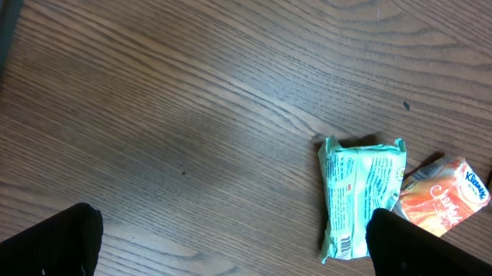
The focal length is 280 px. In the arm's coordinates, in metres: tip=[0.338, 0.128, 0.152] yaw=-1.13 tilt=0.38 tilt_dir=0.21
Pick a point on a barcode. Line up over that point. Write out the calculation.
Barcode: at (346, 241)
Spot straight below the gripper: (214, 144)
Error right in the image ≈ 0.119 m
Error up in the image ≈ -0.086 m
Image right, in the arm's axes = (cos(yaw), sin(yaw)) = (cos(-1.13), sin(-1.13)) = (0.427, -0.904)
Image up, in the arm's axes = (-sin(yaw), cos(yaw)) = (0.904, 0.427)
Move = error right * image right + error up * image up = 0.119 * (0.427, -0.904) + (-0.086) * (0.904, 0.427) = (-0.027, -0.144) m
New position = tip + move = (0.338, 0.128) + (-0.027, -0.144) = (0.311, -0.016) m
Distance to move = sqrt((-0.027)^2 + (-0.144)^2) = 0.147 m
Lined up before the move (within 0.02 m)? 0.147 >= 0.02, so no
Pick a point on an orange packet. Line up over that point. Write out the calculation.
Orange packet: at (444, 194)
Spot straight below the gripper: (214, 144)
Error right in the image ≈ 0.204 m
Error up in the image ≈ -0.043 m
Image right, in the arm's axes = (cos(yaw), sin(yaw)) = (cos(-1.13), sin(-1.13)) = (0.427, -0.904)
Image up, in the arm's axes = (-sin(yaw), cos(yaw)) = (0.904, 0.427)
Move = error right * image right + error up * image up = 0.204 * (0.427, -0.904) + (-0.043) * (0.904, 0.427) = (0.048, -0.203) m
New position = tip + move = (0.338, 0.128) + (0.048, -0.203) = (0.386, -0.075) m
Distance to move = sqrt(0.048^2 + (-0.203)^2) = 0.209 m
Lined up before the move (within 0.02 m)? 0.209 >= 0.02, so no
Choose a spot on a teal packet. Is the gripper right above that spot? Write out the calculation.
Teal packet: at (362, 169)
Spot straight below the gripper: (214, 144)
Error right in the image ≈ 0.125 m
Error up in the image ≈ -0.018 m
Image right, in the arm's axes = (cos(yaw), sin(yaw)) = (cos(-1.13), sin(-1.13)) = (0.427, -0.904)
Image up, in the arm's axes = (-sin(yaw), cos(yaw)) = (0.904, 0.427)
Move = error right * image right + error up * image up = 0.125 * (0.427, -0.904) + (-0.018) * (0.904, 0.427) = (0.037, -0.121) m
New position = tip + move = (0.338, 0.128) + (0.037, -0.121) = (0.375, 0.007) m
Distance to move = sqrt(0.037^2 + (-0.121)^2) = 0.127 m
Lined up (within 0.02 m)? 0.127 >= 0.02, so no
